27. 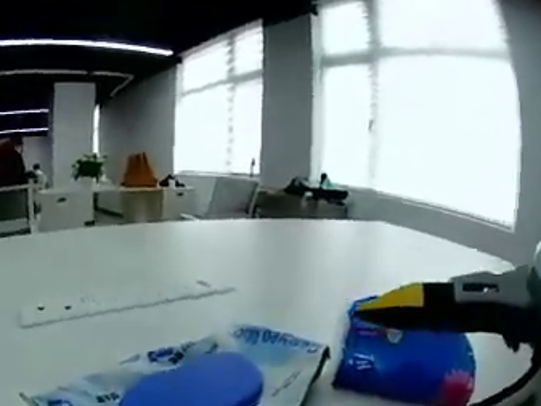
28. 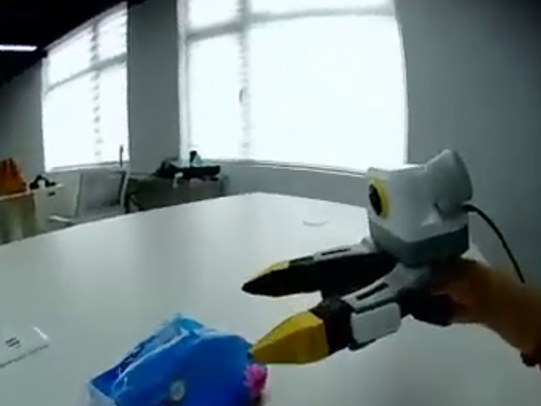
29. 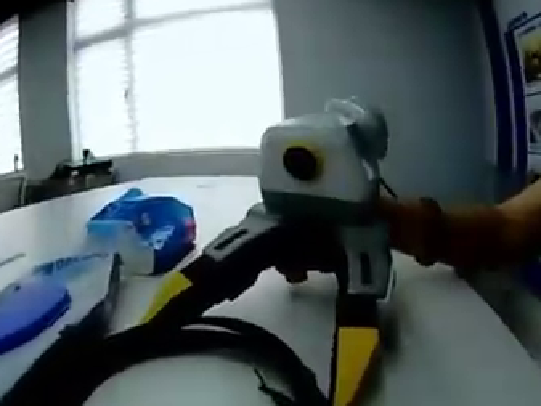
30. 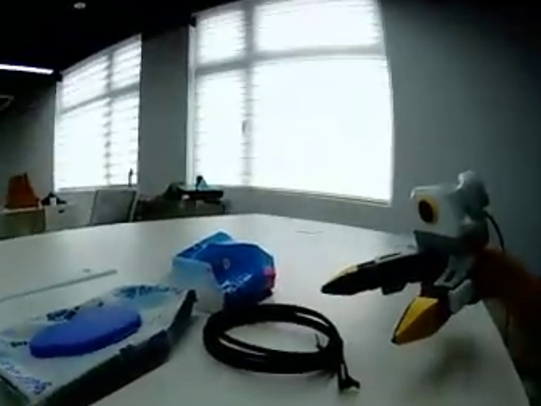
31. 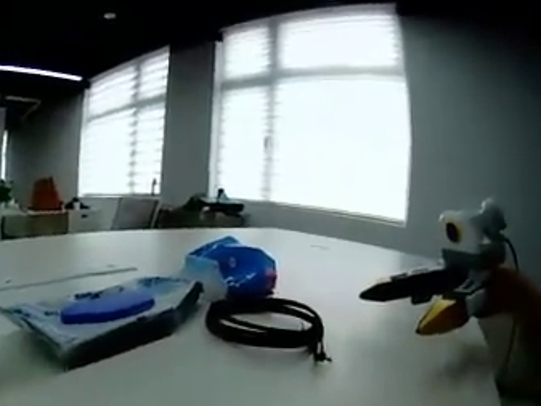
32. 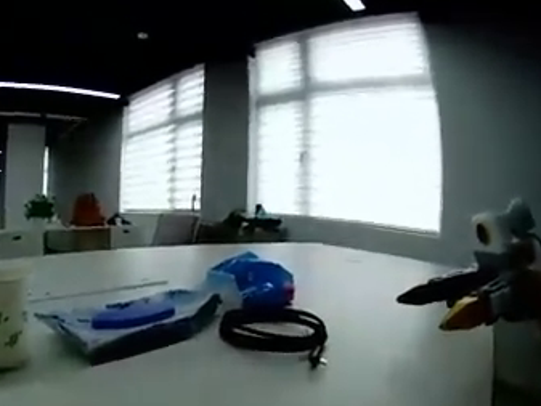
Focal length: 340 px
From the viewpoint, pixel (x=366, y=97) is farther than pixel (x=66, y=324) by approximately 2265 mm.
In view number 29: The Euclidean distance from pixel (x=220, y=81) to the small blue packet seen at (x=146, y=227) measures 2196 mm.
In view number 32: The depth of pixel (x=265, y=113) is 3223 mm.
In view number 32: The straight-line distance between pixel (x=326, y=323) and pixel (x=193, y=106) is 3771 mm.
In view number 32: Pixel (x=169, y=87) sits 4178 mm from the camera.
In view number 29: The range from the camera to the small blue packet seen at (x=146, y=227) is 328 mm.
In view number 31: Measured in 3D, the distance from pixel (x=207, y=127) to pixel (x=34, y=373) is 3129 mm.
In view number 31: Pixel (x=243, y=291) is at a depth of 426 mm.
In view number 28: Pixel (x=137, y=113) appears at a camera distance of 2967 mm.
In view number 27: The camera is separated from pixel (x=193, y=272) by 543 mm.
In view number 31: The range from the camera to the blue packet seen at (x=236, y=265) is 456 mm.
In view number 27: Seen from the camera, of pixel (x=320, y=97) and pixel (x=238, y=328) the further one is pixel (x=320, y=97).
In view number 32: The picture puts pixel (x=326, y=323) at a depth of 441 mm.
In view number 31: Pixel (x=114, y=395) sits 176 mm from the camera.
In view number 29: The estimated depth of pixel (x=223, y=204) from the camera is 784 mm.
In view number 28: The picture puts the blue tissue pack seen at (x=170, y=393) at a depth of 185 mm.
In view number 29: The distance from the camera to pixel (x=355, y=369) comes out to 141 mm.
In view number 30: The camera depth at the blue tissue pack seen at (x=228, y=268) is 388 mm.
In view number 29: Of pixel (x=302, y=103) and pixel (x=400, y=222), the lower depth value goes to pixel (x=400, y=222).
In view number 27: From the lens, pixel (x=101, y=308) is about 353 mm away.
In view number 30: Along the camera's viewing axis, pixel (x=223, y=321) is 303 mm out.
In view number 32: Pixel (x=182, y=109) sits 3985 mm from the camera.
